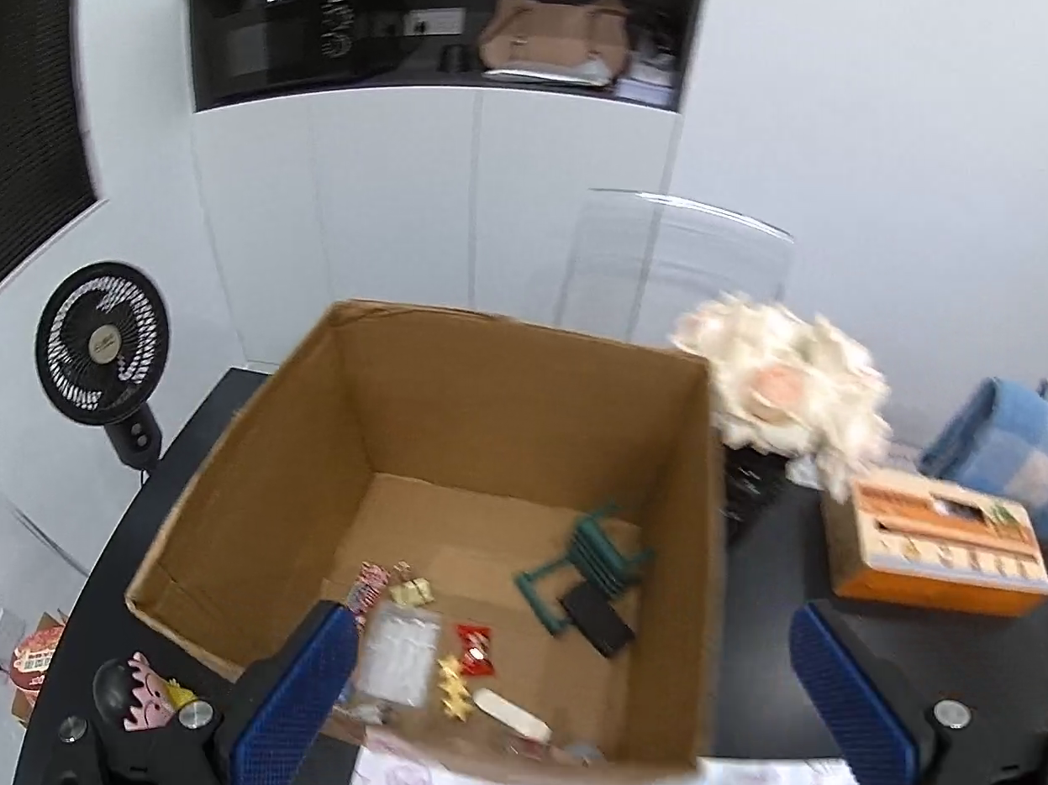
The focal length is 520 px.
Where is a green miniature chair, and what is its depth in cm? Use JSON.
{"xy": [592, 563], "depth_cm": 41.4}
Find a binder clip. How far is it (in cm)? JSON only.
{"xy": [413, 593], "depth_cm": 40.5}
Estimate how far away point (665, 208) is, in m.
0.919
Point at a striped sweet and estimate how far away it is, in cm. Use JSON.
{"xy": [365, 601], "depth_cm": 40.1}
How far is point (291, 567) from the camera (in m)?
0.360
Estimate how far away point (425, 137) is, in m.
0.937
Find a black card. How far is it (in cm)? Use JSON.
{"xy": [600, 628], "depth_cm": 40.5}
